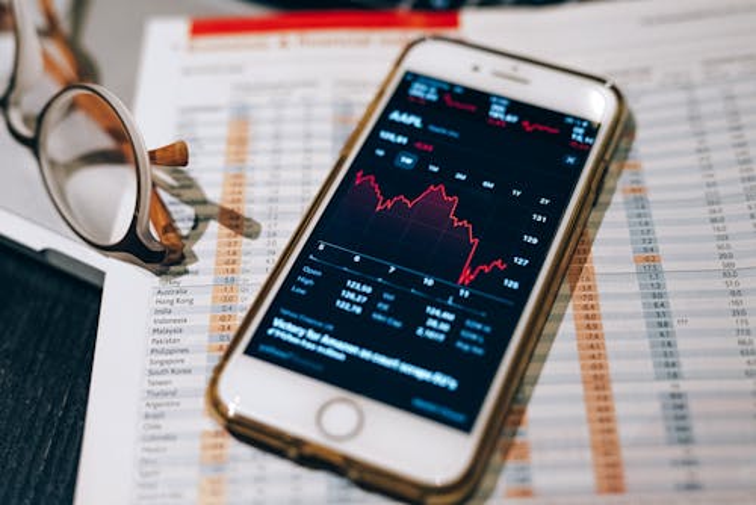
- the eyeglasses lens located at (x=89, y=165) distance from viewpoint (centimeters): 38.4
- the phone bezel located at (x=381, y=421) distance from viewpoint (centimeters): 32.0
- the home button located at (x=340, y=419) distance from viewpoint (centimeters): 32.0
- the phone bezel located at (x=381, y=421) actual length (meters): 0.114
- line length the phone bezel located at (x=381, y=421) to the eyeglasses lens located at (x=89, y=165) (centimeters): 13.1
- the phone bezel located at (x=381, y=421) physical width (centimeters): 6.4
